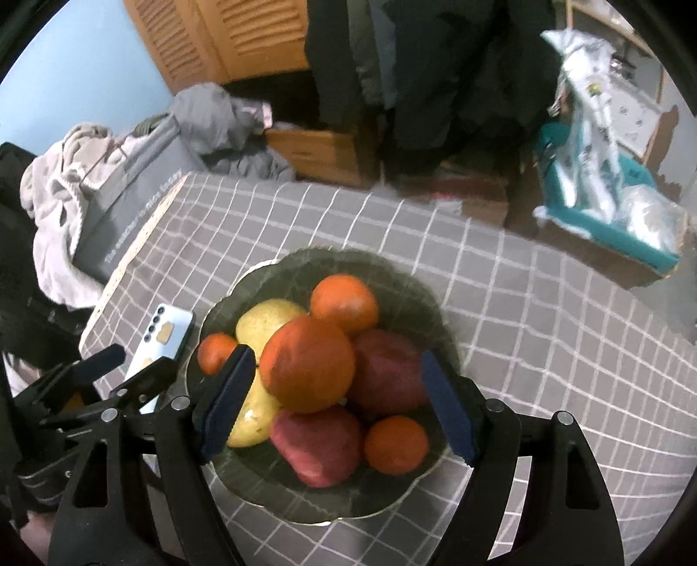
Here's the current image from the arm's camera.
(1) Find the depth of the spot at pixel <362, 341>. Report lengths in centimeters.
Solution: 19.2 cm
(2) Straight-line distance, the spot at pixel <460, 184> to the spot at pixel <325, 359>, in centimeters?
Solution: 62.9 cm
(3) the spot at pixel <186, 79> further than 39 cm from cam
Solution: Yes
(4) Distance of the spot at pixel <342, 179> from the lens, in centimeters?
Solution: 79.9 cm
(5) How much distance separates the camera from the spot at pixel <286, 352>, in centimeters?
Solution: 15.9 cm
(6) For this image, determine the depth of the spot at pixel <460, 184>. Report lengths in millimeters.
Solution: 608 mm
